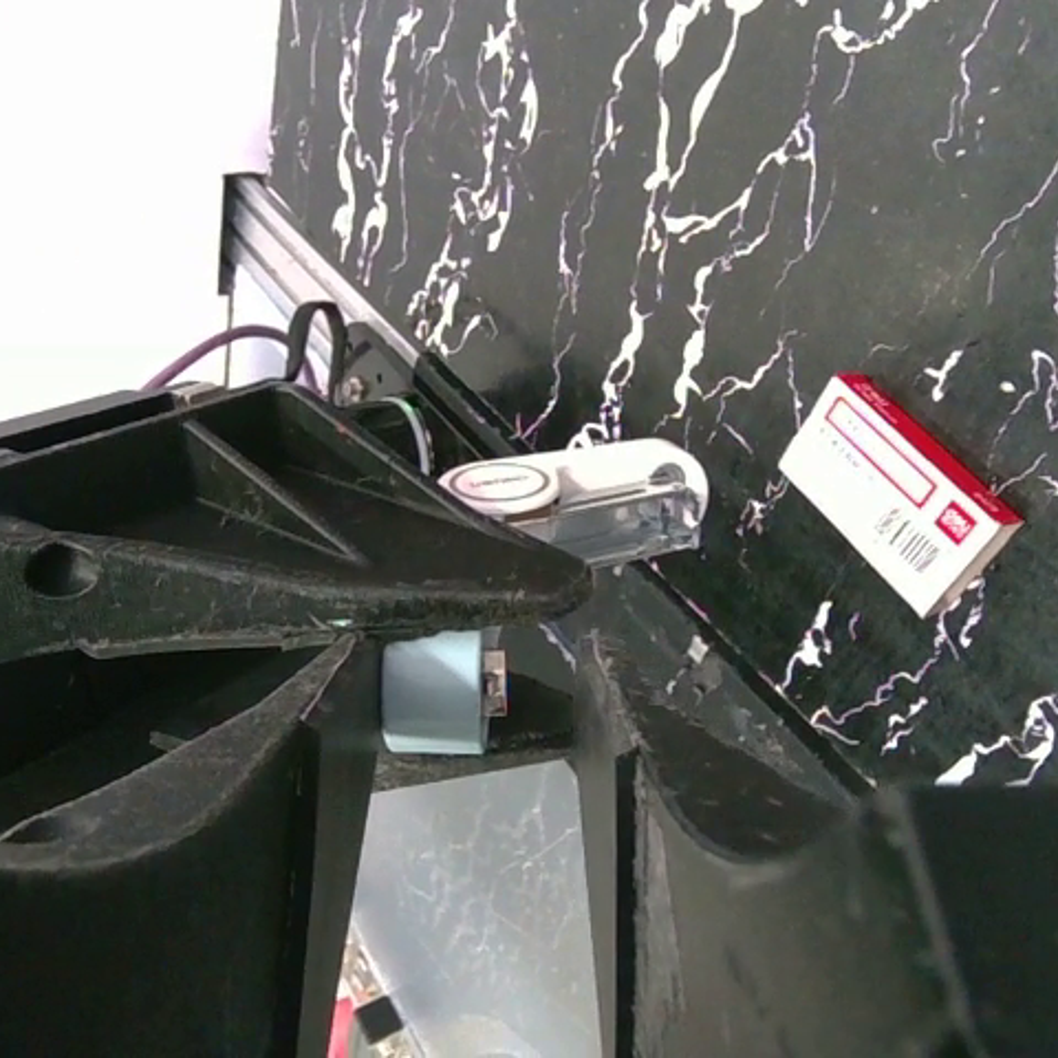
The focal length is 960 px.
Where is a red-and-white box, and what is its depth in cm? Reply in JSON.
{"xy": [893, 490], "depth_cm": 28.1}
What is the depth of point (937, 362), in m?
0.279
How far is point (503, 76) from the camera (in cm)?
42.3
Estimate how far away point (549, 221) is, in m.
0.414
